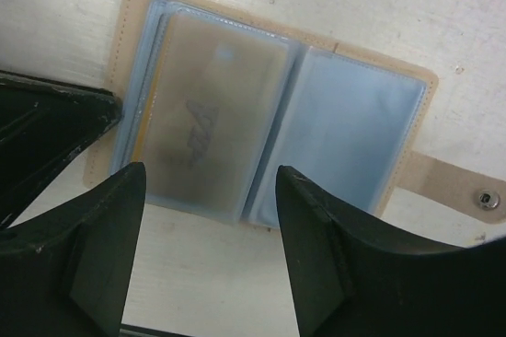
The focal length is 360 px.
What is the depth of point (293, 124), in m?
0.183
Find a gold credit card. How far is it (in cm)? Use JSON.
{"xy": [215, 90], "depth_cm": 17.7}
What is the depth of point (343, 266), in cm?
7.1
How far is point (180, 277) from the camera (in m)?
0.205
